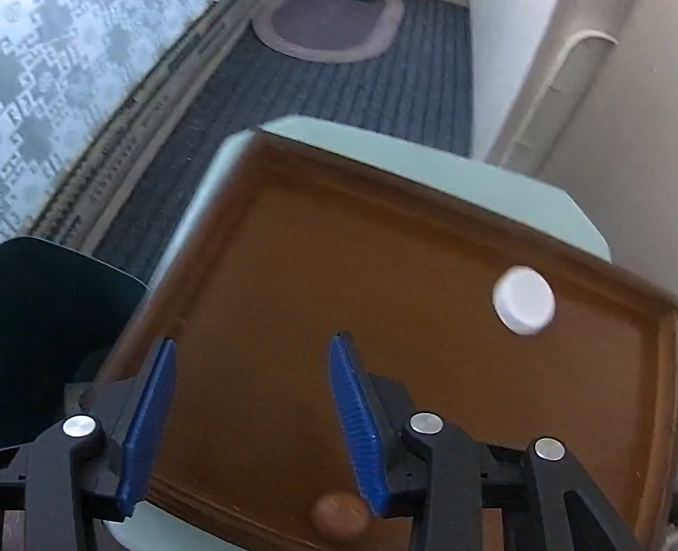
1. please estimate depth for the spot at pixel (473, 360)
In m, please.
Maybe 0.186m.
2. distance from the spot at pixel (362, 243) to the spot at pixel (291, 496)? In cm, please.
I get 11.8cm.
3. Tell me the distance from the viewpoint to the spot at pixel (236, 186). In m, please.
Roughly 0.198m from the viewpoint.
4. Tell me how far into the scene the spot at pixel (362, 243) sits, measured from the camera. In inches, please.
Its depth is about 8.1in.
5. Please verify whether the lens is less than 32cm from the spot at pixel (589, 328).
yes
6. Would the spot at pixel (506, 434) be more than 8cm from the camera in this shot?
yes
